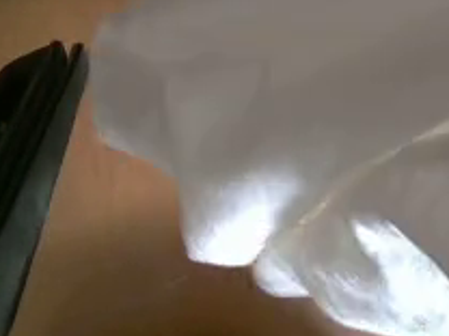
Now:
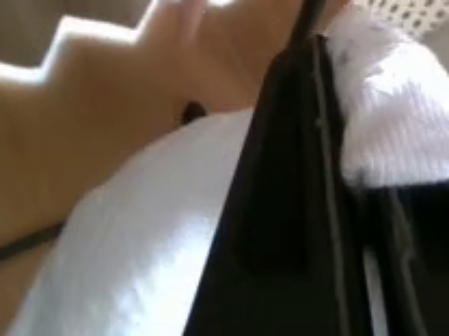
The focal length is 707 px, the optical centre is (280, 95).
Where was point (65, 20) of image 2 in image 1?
out of view
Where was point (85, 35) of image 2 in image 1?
out of view
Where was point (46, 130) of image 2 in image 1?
out of view
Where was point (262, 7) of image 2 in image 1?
out of view
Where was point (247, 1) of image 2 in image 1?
out of view
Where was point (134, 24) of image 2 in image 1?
out of view
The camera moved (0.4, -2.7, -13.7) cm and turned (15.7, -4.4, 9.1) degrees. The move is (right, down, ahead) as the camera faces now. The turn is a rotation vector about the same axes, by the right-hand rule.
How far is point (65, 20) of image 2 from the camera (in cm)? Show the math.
Match in image 1: out of view, so can't triangulate
Estimated depth ≈ 125.6 cm
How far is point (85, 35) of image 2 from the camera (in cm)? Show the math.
Match in image 1: out of view, so can't triangulate
Estimated depth ≈ 129.9 cm
